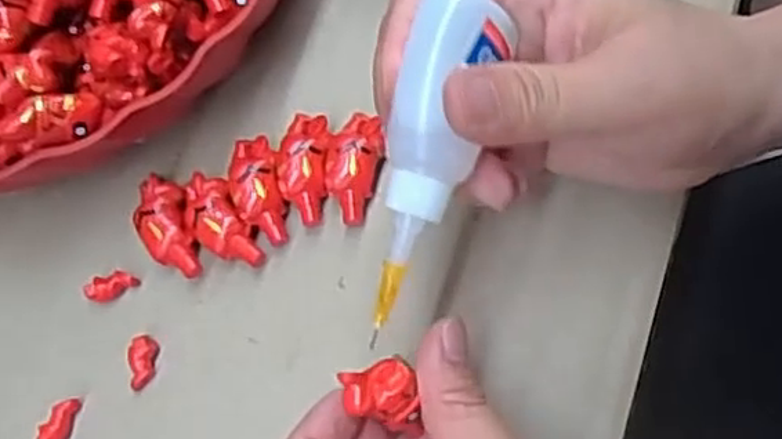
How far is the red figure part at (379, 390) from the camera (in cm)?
25.1
